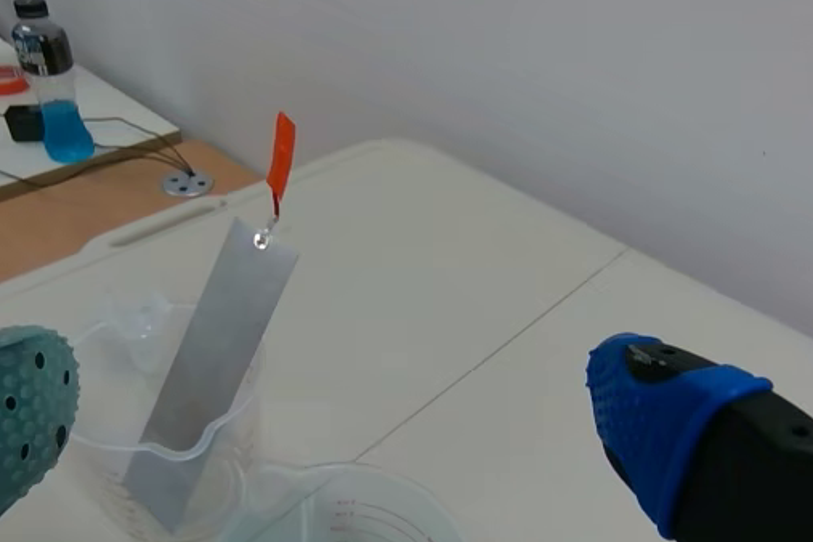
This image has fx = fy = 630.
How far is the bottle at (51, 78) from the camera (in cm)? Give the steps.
True size ~ 5.8 cm
Endpoints: (32, 84), (72, 72)
Size in the image = sqrt((72 - 32)**2 + (84 - 72)**2) = 42 px
Depth = focal length * true size / size in the image = 630 * 5.8 / 42 = 87.0 cm
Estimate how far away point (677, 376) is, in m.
0.090
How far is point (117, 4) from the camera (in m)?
1.028
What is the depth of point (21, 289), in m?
0.428
